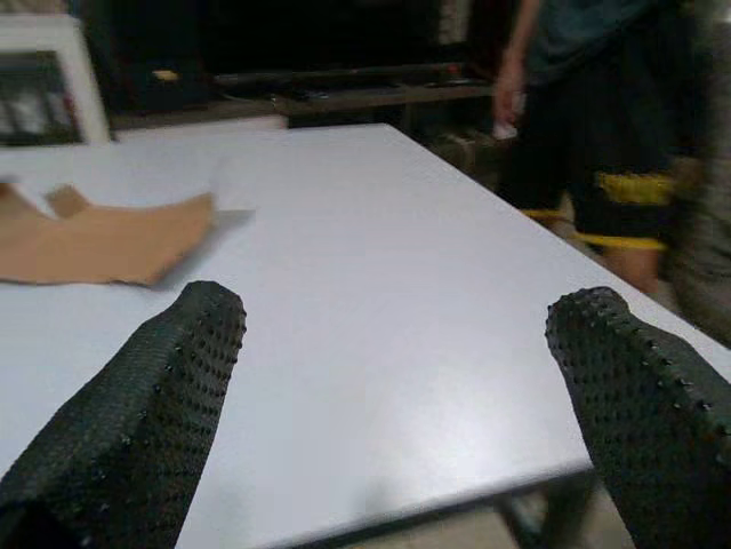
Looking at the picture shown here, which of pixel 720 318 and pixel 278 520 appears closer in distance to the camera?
pixel 278 520

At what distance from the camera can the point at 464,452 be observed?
0.719 ft

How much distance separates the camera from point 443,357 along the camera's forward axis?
27.7 cm

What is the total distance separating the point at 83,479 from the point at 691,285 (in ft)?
3.537

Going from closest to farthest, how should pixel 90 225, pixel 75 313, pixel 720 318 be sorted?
pixel 75 313 < pixel 90 225 < pixel 720 318

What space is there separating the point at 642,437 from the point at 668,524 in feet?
0.038

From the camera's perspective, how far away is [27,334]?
0.293 meters

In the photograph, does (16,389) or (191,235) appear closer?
(16,389)

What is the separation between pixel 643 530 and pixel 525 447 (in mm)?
162

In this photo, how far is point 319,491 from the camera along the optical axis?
0.200m

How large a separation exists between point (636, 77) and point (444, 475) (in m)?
0.882

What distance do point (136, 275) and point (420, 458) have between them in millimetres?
250

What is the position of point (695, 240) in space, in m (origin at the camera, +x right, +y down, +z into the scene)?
(0.639, -0.056, 0.892)

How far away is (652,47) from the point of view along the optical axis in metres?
0.815

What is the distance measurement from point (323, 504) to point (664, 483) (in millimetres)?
158

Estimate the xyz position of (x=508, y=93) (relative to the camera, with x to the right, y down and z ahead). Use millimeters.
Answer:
(324, -397, 1041)

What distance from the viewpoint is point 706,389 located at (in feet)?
0.205

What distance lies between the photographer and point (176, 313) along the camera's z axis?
78 mm

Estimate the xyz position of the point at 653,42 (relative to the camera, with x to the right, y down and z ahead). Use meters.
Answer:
(0.509, -0.399, 0.813)

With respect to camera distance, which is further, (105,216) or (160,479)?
(105,216)

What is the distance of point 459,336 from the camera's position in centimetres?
29.4

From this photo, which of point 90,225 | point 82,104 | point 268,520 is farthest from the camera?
point 82,104

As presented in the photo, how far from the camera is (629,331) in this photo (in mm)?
76
